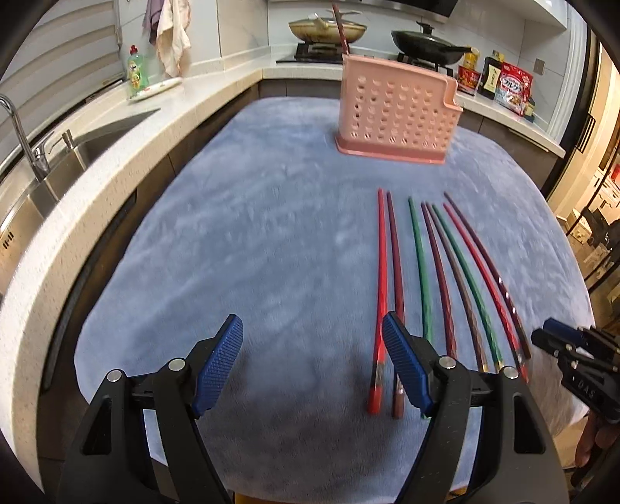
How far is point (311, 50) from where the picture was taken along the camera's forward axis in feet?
2.424

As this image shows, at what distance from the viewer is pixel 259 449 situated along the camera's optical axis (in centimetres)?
11.9

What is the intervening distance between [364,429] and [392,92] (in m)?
0.358

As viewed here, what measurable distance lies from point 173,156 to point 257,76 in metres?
0.454

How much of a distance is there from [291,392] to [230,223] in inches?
6.79

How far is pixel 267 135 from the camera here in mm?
360

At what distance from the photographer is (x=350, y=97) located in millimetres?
262

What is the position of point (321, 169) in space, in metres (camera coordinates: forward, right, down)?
(0.300, 0.014, -0.107)

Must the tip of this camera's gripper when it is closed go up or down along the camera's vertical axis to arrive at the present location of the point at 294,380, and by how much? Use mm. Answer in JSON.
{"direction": "down", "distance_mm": 56}

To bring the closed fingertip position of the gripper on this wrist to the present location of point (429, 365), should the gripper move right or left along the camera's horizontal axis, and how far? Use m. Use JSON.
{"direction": "right", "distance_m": 0.041}

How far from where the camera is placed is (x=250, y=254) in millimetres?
215

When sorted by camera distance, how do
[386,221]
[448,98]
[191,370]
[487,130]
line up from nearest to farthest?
[191,370]
[386,221]
[448,98]
[487,130]

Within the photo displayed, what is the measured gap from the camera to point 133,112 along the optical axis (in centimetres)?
40.2

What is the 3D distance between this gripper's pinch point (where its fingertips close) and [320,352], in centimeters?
5.3

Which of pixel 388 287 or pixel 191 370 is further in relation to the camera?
pixel 388 287

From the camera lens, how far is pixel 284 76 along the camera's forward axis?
24.08 inches

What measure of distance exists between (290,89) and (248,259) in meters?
0.703

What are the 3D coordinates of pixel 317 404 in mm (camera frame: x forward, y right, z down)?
(142, 5, 106)

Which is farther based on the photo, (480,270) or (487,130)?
(487,130)

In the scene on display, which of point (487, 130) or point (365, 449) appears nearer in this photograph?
point (365, 449)

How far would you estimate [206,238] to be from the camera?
0.734 ft

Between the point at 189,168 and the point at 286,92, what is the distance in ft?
1.832

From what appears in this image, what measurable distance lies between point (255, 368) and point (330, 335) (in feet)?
0.202

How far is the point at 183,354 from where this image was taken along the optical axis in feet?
0.509

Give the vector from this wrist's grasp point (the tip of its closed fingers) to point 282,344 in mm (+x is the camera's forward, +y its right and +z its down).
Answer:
(37, -21, 34)

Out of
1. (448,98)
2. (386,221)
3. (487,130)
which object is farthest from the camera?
(487,130)

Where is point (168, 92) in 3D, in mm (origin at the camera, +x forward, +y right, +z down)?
(483, -413, -461)
